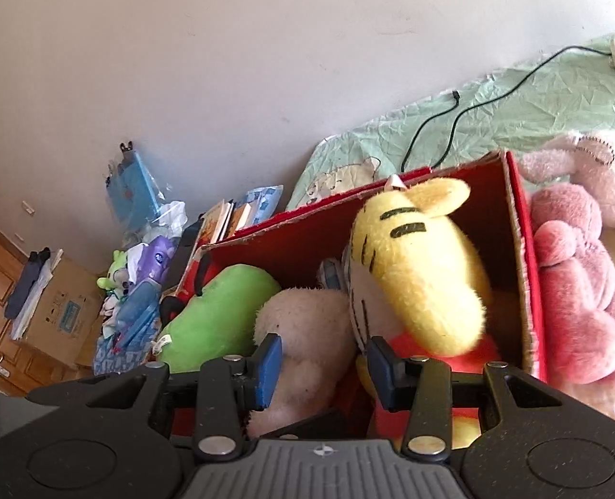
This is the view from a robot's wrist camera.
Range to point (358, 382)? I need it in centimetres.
Around 24.0 cm.
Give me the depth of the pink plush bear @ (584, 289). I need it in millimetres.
I'd estimate 155 mm.
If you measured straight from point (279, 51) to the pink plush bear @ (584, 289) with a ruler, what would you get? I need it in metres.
Estimated: 0.604 m.
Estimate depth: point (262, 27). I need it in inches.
Its depth is about 21.4 in.
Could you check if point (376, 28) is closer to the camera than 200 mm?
no
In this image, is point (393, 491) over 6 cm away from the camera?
no
